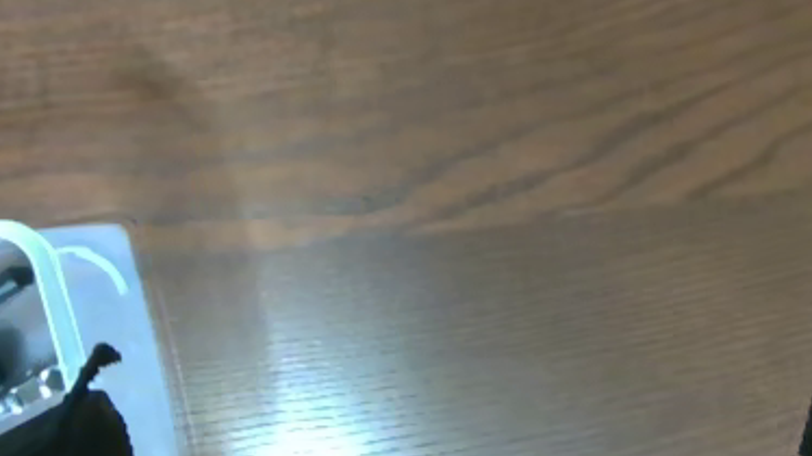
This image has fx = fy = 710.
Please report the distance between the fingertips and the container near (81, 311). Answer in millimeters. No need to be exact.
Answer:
318 mm.
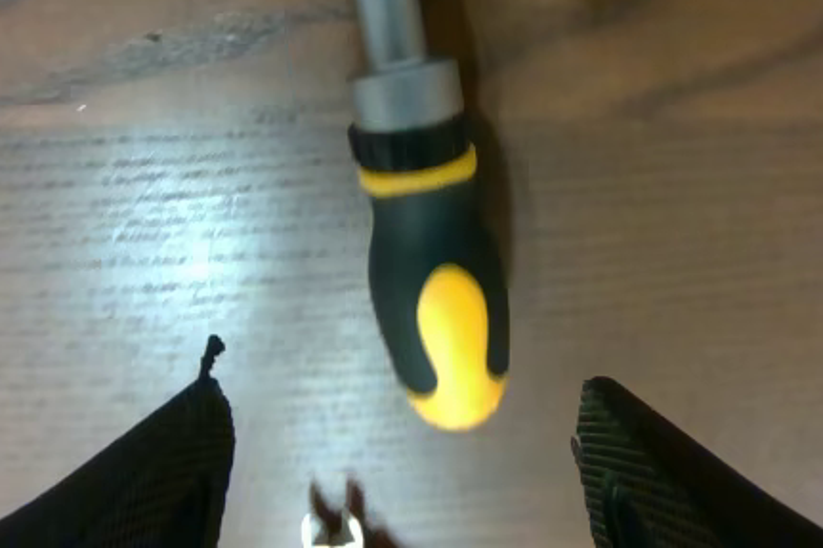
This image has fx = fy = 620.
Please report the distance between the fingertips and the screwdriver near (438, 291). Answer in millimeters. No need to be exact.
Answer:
34 mm.
